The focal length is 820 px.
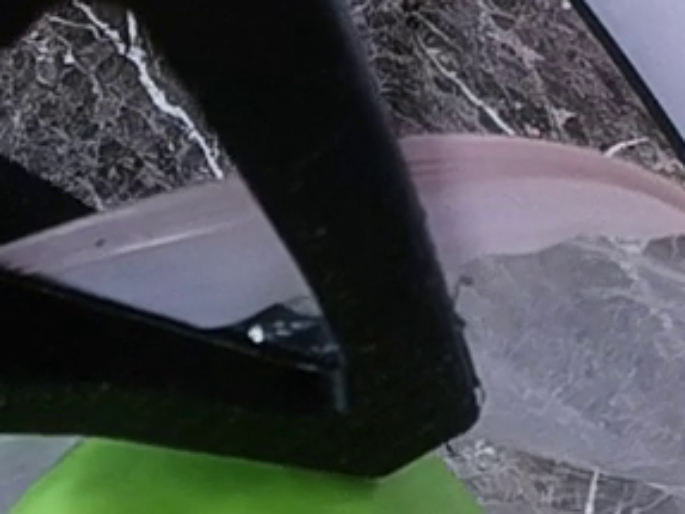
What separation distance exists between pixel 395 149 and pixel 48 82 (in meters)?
0.448

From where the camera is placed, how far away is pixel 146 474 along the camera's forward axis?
0.270 ft

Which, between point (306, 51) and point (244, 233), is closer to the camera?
point (306, 51)

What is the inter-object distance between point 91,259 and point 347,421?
0.029 metres

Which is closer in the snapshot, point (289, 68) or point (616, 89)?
point (289, 68)

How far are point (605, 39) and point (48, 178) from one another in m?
0.403

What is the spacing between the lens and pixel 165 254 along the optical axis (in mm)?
71

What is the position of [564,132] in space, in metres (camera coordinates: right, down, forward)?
(0.141, -0.081, 0.507)

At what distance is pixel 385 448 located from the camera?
8.2 cm

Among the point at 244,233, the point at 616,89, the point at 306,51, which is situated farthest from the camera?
the point at 616,89

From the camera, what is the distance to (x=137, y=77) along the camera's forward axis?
470 mm

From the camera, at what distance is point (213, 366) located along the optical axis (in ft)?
0.242

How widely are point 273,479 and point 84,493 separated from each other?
0.067 feet

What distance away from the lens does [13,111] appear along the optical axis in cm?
44.2

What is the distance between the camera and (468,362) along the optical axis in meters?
0.080

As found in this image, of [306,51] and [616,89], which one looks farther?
[616,89]

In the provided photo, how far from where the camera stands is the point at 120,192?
0.426 metres

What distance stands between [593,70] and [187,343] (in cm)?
52.4

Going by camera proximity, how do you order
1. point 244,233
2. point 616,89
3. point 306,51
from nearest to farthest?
1. point 306,51
2. point 244,233
3. point 616,89

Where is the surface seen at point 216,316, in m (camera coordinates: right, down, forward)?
(-0.012, 0.006, 0.076)

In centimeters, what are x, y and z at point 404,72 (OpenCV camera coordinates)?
(4.0, -11.5, 50.7)

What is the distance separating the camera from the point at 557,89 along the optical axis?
52.6cm
